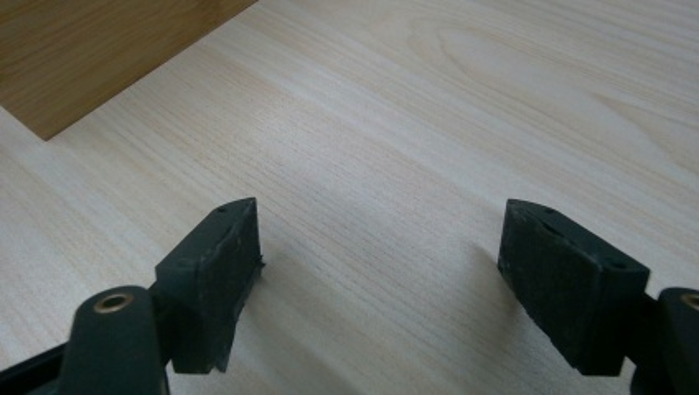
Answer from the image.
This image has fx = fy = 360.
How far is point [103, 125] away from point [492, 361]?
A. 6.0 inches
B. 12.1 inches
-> A
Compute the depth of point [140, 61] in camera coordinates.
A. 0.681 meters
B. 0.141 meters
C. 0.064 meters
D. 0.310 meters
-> B
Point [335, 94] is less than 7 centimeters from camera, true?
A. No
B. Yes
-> A
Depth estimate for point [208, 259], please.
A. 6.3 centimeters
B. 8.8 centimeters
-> A
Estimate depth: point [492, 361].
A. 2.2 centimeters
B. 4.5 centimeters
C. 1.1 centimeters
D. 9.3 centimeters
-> D
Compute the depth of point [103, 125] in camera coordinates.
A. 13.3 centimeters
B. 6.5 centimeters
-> A
